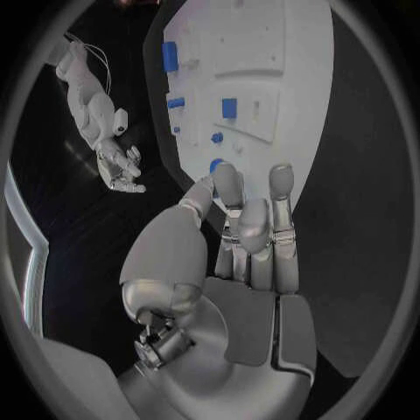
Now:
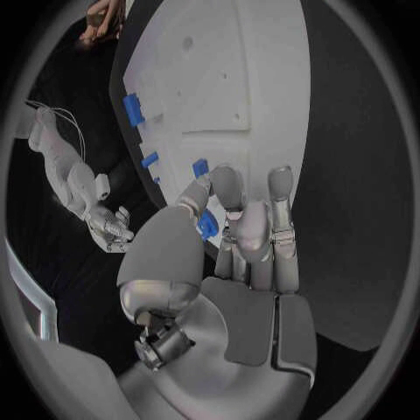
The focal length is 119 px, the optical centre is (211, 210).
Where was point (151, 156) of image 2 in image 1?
[177, 100]
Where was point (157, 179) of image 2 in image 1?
[176, 129]
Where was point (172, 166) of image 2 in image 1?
[197, 114]
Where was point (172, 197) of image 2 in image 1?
[188, 151]
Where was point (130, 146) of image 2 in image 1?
[154, 102]
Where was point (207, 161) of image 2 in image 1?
[237, 100]
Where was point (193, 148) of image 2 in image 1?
[225, 88]
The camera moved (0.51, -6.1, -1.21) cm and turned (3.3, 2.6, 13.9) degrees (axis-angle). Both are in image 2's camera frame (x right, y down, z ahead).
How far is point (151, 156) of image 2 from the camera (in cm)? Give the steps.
In image 1: (177, 100)
Lens distortion: too large to triangulate
Estimated depth: about 22.0 cm
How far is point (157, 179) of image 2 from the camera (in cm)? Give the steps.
In image 1: (176, 129)
Lens distortion: too large to triangulate
Estimated depth: about 29.1 cm
